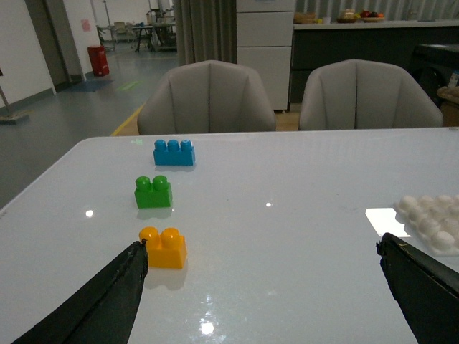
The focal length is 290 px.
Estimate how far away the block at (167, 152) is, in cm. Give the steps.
Actual size: about 9.7 cm
Edge pixels: (153, 152), (193, 152)
Size in the image = 193 - 153 = 40 px
Distance from the camera = focal length * actual size / size in the image = 290 * 9.7 / 40 = 70.3 cm
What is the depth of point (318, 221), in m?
0.506
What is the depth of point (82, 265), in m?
0.433
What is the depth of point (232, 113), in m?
0.968
